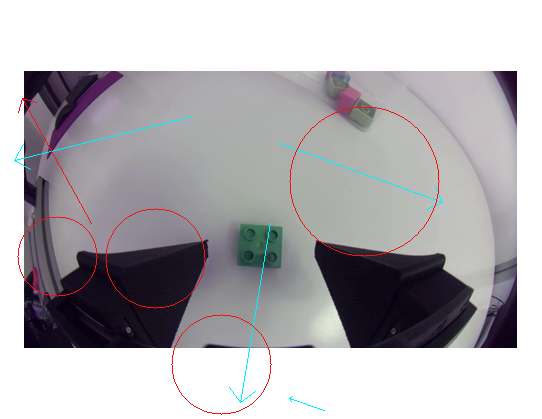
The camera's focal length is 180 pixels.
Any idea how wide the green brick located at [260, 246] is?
~3 cm
